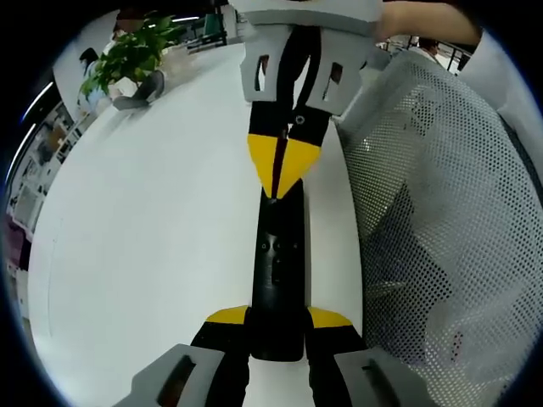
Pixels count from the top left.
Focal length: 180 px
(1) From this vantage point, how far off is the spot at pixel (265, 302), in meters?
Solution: Roughly 0.119 m.
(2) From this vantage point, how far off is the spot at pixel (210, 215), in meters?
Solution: Roughly 0.171 m.
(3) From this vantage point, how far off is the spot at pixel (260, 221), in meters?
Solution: Roughly 0.155 m.
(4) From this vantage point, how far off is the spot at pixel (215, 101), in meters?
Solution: Roughly 0.277 m.
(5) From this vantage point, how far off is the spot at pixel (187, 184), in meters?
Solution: Roughly 0.189 m.
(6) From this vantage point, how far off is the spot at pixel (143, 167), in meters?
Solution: Roughly 0.206 m.
